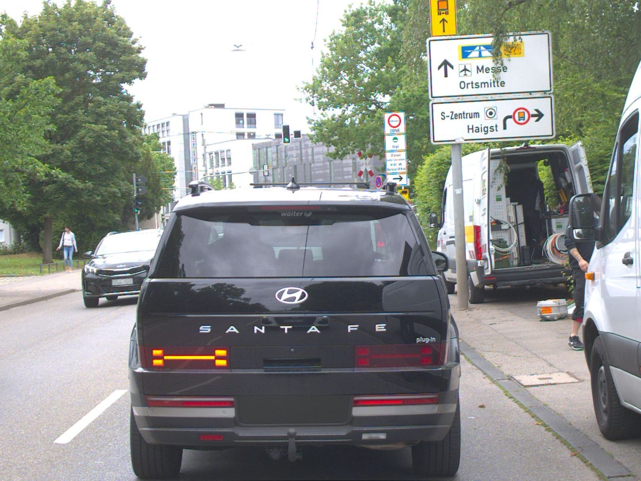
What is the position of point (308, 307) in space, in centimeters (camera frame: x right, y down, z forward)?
(-6, 33, 686)

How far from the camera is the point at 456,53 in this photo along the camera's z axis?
22.3m

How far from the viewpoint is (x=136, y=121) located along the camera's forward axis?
62.6 metres

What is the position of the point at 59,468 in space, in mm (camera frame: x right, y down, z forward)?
(-1626, 1413, 8586)

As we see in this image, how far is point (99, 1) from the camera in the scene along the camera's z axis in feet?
199

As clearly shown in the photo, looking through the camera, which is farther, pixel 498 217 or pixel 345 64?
pixel 345 64

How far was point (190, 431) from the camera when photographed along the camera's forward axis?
278 inches

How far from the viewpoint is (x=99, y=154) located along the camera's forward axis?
5796 cm

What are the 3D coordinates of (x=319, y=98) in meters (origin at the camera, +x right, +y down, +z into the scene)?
(-0.06, -6.42, 62.19)

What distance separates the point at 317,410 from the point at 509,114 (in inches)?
617

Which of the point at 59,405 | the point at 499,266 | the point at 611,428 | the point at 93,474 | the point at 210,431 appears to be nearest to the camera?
the point at 210,431

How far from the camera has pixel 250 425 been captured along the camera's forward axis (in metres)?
6.79

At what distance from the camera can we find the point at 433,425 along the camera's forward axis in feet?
23.3

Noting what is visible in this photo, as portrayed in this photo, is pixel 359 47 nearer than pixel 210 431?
No

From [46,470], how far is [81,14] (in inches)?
2074

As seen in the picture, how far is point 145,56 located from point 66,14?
4006 mm

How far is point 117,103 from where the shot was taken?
2294 inches

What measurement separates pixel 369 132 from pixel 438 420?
177ft

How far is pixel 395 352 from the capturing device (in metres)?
7.06

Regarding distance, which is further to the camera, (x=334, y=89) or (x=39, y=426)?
(x=334, y=89)

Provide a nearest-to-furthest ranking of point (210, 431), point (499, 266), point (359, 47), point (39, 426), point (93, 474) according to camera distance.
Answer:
point (210, 431) → point (93, 474) → point (39, 426) → point (499, 266) → point (359, 47)

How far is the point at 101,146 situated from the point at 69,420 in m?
47.7

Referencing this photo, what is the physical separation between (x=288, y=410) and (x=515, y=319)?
516 inches
